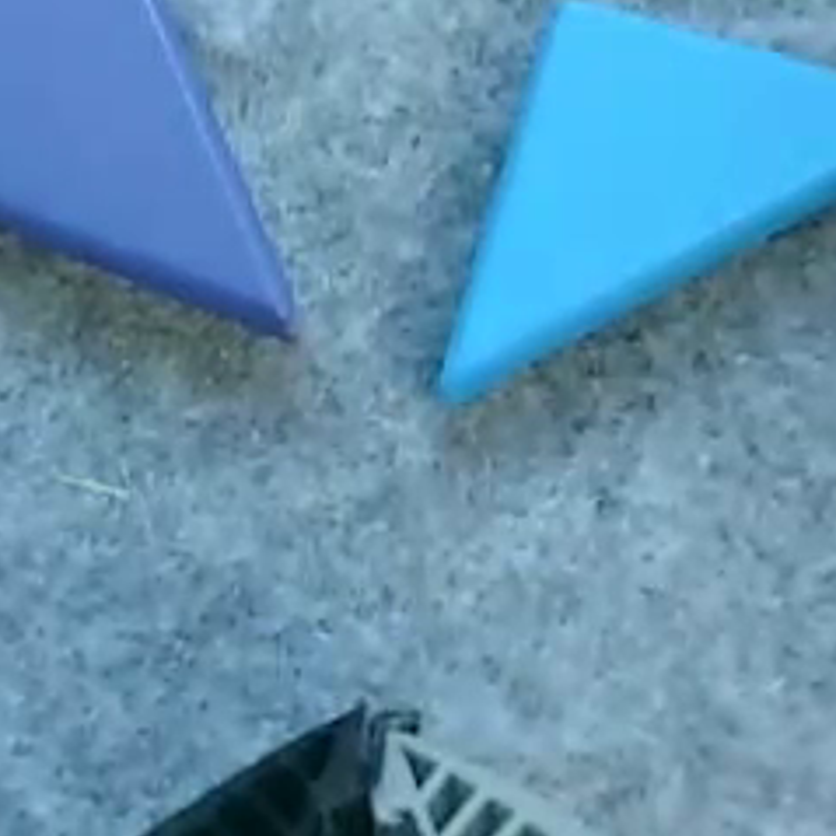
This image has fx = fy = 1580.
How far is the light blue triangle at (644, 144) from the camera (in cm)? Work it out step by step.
Real span ≈ 2.4 cm
Edge pixels: (570, 2), (708, 266)
Span in the image = √((708 − 570)² + (266 − 2)²) = 298 px
Distance = focal length × real span / span in the image = 1580 × 2.4 / 298 = 12.7 cm
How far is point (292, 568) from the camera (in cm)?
13.5
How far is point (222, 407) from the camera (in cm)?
13.6
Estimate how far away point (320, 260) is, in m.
0.136
